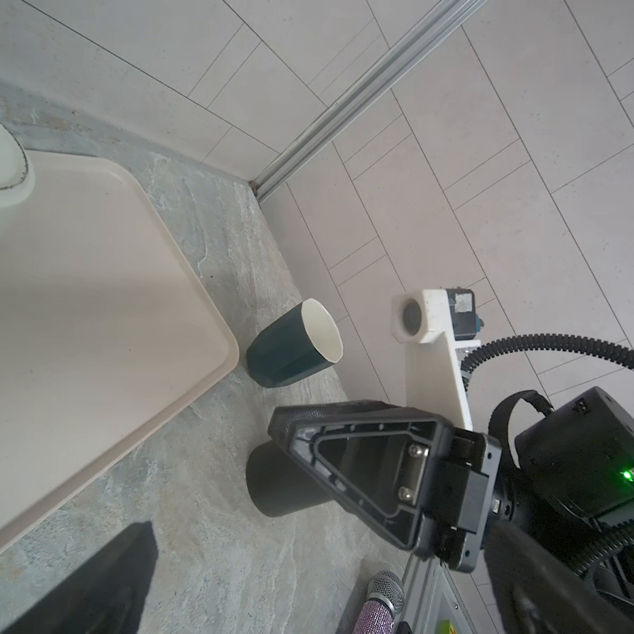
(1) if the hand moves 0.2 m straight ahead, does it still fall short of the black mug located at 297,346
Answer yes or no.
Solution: Yes.
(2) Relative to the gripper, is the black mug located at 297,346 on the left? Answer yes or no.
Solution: Yes.
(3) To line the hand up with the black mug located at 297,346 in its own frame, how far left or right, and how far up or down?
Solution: Left: 0.031 m; down: 0.114 m.
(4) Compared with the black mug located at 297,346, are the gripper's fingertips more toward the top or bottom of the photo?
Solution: Bottom.
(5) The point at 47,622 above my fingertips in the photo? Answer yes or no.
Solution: No.
